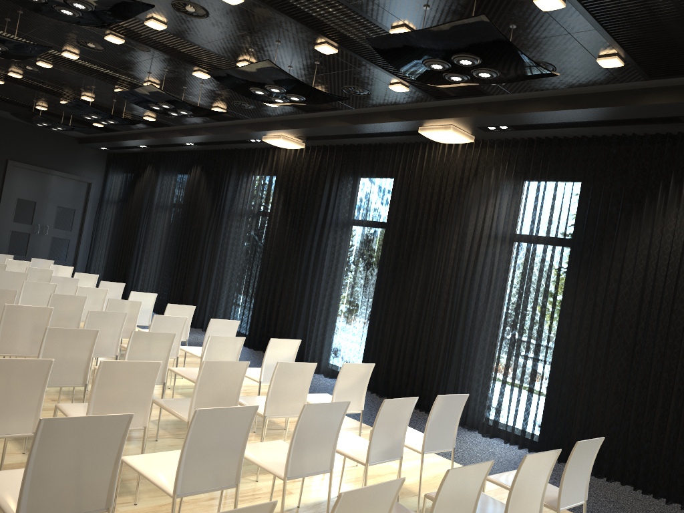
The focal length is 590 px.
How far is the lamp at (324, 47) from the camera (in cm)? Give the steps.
Endpoints: (316, 43), (337, 53)
True span ≈ 21.7 cm
Span in pixels = sqrt((337 - 316)^2 + (53 - 43)^2) = 23 px
Distance from the camera = focal length * true span / span in pixels = 590 * 21.7 / 23 = 556.7 cm
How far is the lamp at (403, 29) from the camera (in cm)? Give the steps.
Endpoints: (389, 32), (414, 29)
True span ≈ 20.6 cm
Span in pixels = sqrt((414 - 389)^2 + (32 - 29)^2) = 25 px
Distance from the camera = focal length * true span / span in pixels = 590 * 20.6 / 25 = 486.2 cm
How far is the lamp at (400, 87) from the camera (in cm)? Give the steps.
Endpoints: (388, 87), (409, 88)
True span ≈ 22.1 cm
Span in pixels = sqrt((409 - 388)^2 + (88 - 87)^2) = 21 px
Distance from the camera = focal length * true span / span in pixels = 590 * 22.1 / 21 = 620.9 cm
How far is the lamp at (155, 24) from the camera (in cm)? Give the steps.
Endpoints: (145, 19), (166, 27)
True span ≈ 22.4 cm
Span in pixels = sqrt((166 - 145)^2 + (27 - 19)^2) = 22 px
Distance from the camera = focal length * true span / span in pixels = 590 * 22.4 / 22 = 600.7 cm
